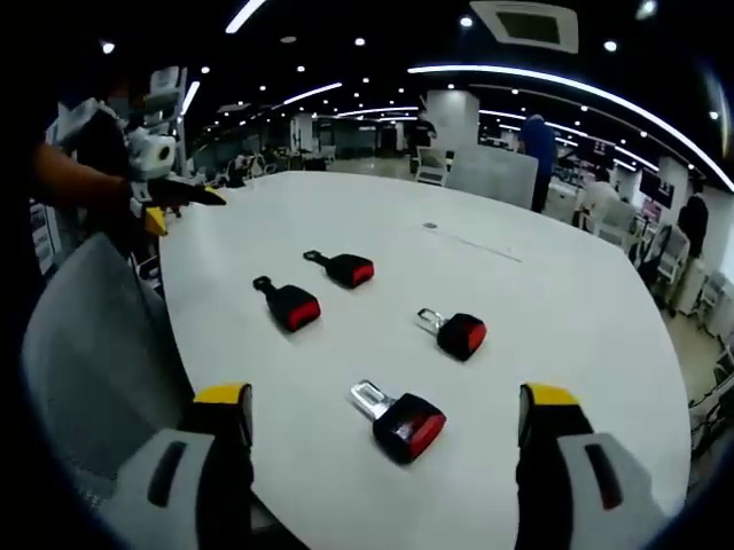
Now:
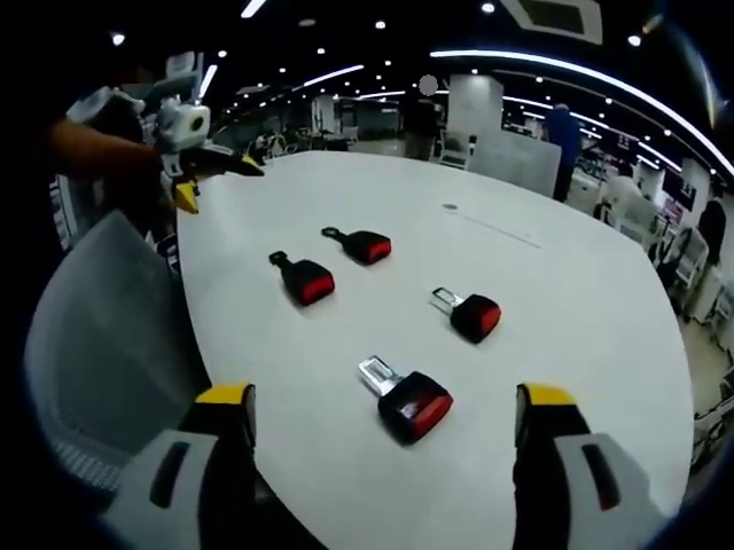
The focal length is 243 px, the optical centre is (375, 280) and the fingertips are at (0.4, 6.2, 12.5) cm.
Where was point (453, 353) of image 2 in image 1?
[441, 372]
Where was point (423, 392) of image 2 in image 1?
[417, 413]
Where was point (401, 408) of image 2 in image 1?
[397, 430]
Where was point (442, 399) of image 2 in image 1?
[435, 418]
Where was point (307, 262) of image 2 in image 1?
[292, 288]
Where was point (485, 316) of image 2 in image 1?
[471, 334]
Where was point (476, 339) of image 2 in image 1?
[463, 357]
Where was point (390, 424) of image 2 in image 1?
[385, 446]
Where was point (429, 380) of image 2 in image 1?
[422, 401]
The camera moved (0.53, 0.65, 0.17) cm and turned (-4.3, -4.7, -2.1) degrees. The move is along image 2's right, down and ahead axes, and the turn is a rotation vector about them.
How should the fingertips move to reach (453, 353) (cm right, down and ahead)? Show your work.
Match in image 1: (441, 372)
Lens distortion: small
Without the rotation = (441, 372) rotated by (4.3, 4.7, 2.1) degrees = (458, 356)
Disparity in x = 458 − 453 = 5 px, too small to triangulate
Depth ≈ 23.5 cm
Right of the camera ≈ 8.2 cm
Down from the camera ≈ 7.7 cm
From the fingertips = (right, down, depth) − fingertips = (8.2, 7.7, 23.5) − (0.4, 6.2, 12.5) = (7.8, 1.5, 11.0) cm
Is that point where the fingertips would close? no
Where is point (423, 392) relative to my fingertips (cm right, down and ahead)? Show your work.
Match in image 1: (417, 413)
Lens distortion: too large to triangulate
Depth ≈ 17.4 cm
Right of the camera ≈ 3.8 cm
Down from the camera ≈ 8.9 cm
From the fingertips = (right, down, depth) − fingertips = (3.8, 8.9, 17.4) − (0.4, 6.2, 12.5) = (3.4, 2.7, 4.9) cm
Is that point where the fingertips would close? no
